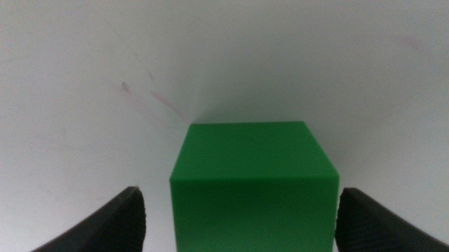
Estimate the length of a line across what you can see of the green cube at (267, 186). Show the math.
Actual size ≈ 5.5 cm
Edge pixels: (170, 186), (337, 186)
Size in the image = 337 − 170 = 167 px
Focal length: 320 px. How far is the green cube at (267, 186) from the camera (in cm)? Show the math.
Depth = focal length × actual size / size in the image = 320 × 5.5 / 167 = 10.5 cm
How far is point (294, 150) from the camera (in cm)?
12.1
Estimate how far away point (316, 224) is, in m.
0.107
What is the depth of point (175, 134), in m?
0.152
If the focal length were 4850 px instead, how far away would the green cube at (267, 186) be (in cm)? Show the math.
Depth = focal length × actual size / size in the image = 4850 × 5.5 / 167 = 159.7 cm
